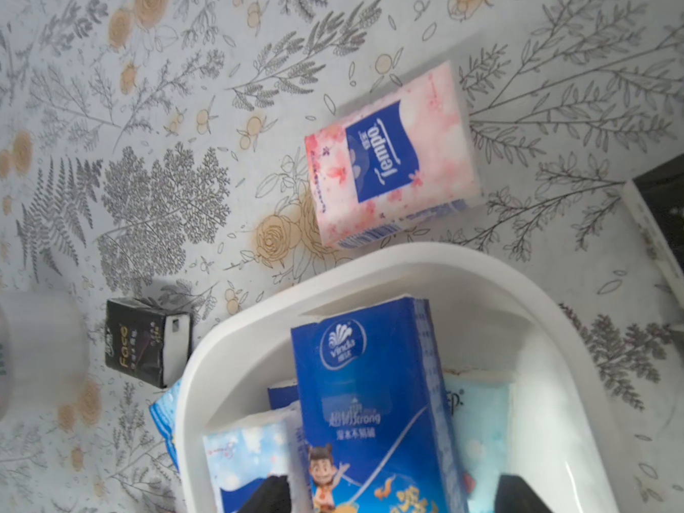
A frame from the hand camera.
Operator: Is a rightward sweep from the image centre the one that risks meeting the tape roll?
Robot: no
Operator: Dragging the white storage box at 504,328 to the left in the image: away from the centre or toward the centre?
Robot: toward the centre
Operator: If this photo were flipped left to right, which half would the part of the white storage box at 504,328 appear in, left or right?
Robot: left
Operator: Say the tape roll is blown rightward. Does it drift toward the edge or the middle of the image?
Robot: the middle
